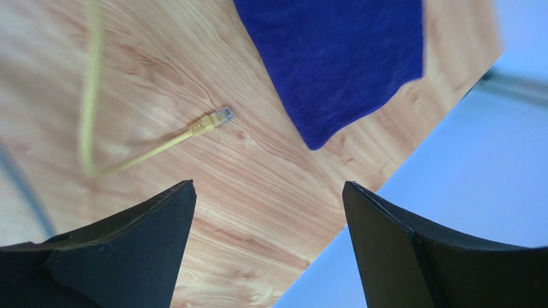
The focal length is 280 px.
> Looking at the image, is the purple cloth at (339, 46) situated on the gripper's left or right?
right
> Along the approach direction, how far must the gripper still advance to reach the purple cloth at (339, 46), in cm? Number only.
18.3
